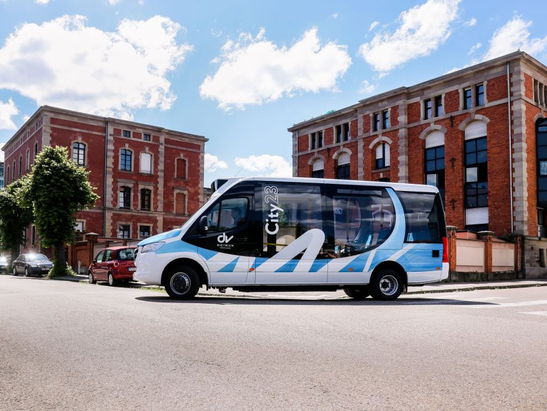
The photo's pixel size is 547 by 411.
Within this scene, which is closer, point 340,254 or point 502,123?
point 340,254

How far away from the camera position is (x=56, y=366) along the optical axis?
17.0ft

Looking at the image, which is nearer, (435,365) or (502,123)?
(435,365)

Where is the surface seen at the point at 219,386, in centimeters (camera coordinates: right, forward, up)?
(-46, 447, -154)

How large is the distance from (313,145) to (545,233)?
2169 cm

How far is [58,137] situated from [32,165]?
13415 mm

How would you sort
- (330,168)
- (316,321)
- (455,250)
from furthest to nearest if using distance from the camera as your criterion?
(330,168) > (455,250) > (316,321)

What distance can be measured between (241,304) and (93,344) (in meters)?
5.92

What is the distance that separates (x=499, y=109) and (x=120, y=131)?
32689 mm

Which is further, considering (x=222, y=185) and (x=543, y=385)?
(x=222, y=185)

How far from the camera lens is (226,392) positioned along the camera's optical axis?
14.1 feet

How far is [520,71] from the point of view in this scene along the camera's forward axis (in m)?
32.0

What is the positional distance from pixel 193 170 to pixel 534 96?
32.6m

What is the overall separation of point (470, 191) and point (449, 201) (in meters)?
1.65

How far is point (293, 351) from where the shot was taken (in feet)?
19.8

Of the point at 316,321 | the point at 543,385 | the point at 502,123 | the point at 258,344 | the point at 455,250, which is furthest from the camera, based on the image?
the point at 502,123

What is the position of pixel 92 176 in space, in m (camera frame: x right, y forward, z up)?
(-16.03, 46.87, 2.58)

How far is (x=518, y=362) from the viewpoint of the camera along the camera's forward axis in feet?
18.3

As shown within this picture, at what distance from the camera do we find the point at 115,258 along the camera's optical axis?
22542mm

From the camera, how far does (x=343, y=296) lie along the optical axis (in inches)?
616

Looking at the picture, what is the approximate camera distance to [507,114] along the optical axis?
32.4m

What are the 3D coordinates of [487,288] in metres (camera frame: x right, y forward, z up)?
(8.48, 20.54, -3.27)

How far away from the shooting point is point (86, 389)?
4397 millimetres
